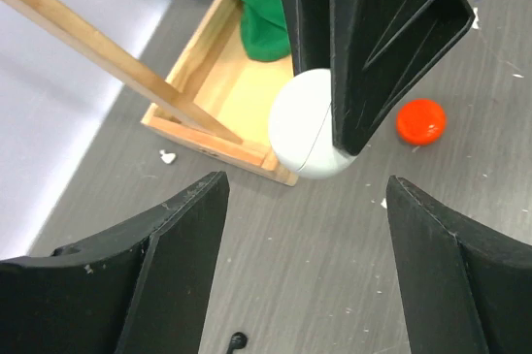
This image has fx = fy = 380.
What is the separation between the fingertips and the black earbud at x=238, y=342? ~0.291 meters
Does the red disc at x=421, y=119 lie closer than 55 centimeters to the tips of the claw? Yes
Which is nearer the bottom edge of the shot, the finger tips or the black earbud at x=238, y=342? The black earbud at x=238, y=342
